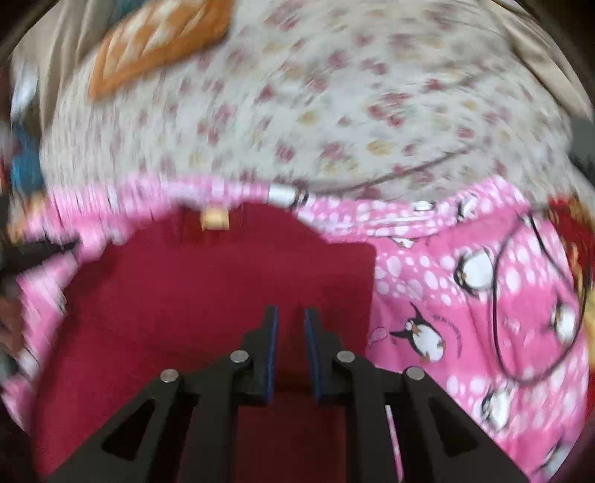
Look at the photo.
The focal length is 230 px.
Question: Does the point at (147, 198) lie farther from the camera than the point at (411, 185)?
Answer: Yes.

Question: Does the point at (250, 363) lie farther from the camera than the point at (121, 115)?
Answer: No.

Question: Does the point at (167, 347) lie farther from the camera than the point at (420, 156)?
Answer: No.

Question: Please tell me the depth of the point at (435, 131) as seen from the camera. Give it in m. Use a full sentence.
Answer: From where the picture was taken, the point at (435, 131) is about 0.221 m away.

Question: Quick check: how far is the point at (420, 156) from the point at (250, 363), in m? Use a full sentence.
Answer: The estimated distance from the point at (250, 363) to the point at (420, 156) is 0.288 m.

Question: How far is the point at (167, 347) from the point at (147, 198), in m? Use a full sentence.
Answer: The point at (167, 347) and the point at (147, 198) are 0.258 m apart.

